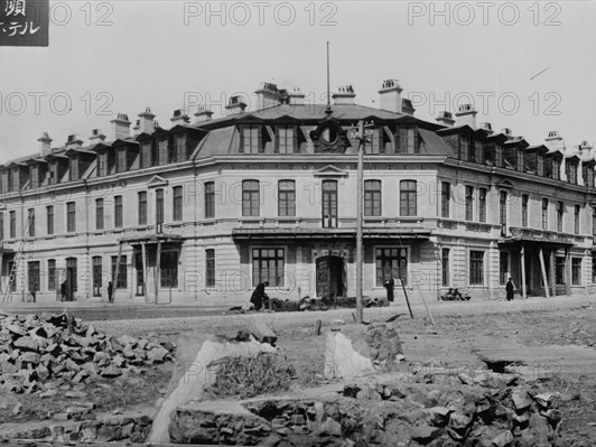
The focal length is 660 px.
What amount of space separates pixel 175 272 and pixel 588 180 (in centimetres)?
2231

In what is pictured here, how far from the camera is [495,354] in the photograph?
1458cm

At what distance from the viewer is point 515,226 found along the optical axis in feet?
108

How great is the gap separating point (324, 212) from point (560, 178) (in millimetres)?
14121

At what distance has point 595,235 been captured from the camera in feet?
95.1

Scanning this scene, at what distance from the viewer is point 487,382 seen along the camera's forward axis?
34.1 feet

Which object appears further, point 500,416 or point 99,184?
point 99,184

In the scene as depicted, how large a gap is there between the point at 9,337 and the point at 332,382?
5783mm

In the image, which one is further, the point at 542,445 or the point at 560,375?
the point at 560,375

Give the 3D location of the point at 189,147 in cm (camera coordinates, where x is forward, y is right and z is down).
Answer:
(2491, -407, -287)

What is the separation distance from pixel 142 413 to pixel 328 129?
64.6 ft

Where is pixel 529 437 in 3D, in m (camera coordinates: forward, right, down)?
(9.52, 3.32, 3.07)

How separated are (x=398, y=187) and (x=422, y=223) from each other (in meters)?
1.93

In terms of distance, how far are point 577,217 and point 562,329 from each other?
12919mm

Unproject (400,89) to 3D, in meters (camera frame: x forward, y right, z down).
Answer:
(32.72, 5.05, -6.63)

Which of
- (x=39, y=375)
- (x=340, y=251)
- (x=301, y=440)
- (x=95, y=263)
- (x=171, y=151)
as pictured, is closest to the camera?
(x=301, y=440)

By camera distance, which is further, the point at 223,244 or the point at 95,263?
the point at 223,244

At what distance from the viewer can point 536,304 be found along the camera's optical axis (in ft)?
88.1

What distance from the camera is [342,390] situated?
10599 mm

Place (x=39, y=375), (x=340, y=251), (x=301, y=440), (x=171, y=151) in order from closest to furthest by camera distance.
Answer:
(x=301, y=440) < (x=39, y=375) < (x=171, y=151) < (x=340, y=251)

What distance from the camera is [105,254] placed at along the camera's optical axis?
63.1 feet

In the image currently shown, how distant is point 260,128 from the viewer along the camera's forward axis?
27.8 meters

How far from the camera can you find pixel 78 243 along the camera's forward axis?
63.9ft
